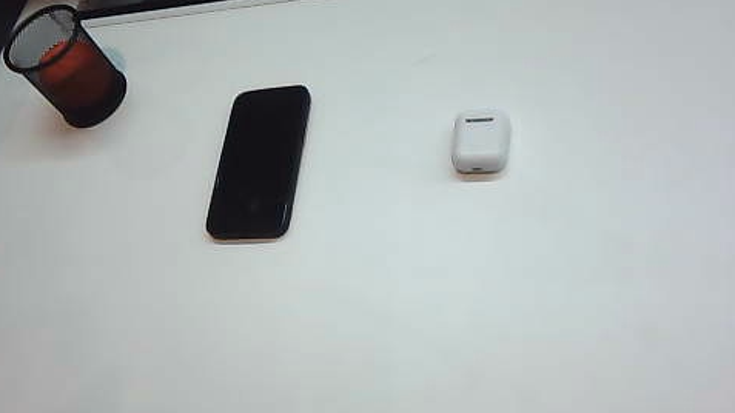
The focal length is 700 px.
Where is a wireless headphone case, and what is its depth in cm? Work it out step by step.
Pixel: (483, 142)
Edge pixels: (480, 111), (480, 174)
Span in the image = 174 - 111 = 63 px
True span ~ 5.4 cm
Distance from the camera = focal length * true span / span in the image = 700 * 5.4 / 63 = 60.0 cm
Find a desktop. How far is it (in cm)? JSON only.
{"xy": [584, 322], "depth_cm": 48.8}
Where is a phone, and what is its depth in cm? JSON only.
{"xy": [259, 161], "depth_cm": 65.3}
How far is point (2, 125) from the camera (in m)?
0.84
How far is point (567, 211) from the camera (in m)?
0.53
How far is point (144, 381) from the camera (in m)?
0.59
